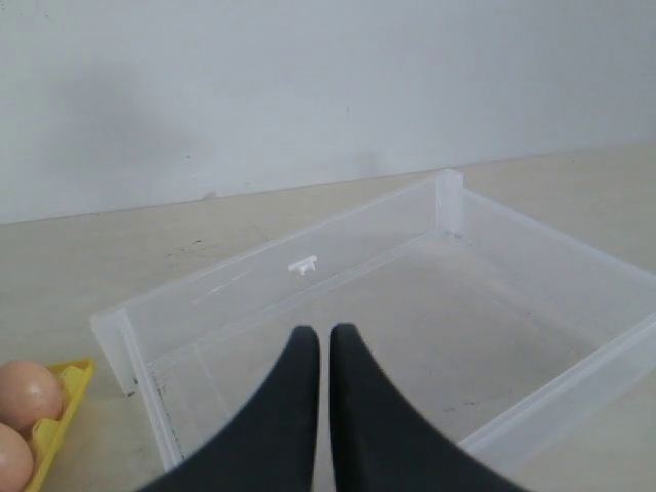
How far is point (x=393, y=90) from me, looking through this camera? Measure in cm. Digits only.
63.5

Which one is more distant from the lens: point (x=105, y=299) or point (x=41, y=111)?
point (x=41, y=111)

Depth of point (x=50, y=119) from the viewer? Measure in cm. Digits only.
66.6

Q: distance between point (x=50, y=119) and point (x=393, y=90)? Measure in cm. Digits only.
44.6

